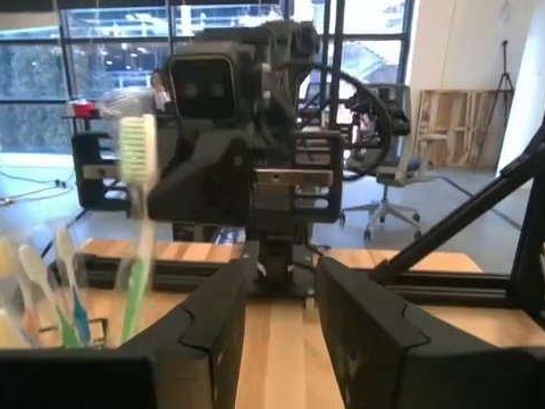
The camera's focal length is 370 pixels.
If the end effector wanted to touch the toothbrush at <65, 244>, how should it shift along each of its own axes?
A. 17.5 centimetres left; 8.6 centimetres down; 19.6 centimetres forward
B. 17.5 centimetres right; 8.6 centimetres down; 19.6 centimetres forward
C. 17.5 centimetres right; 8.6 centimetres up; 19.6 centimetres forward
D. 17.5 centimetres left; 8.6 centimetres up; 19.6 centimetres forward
A.
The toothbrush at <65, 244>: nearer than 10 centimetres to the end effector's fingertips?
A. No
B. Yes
A.
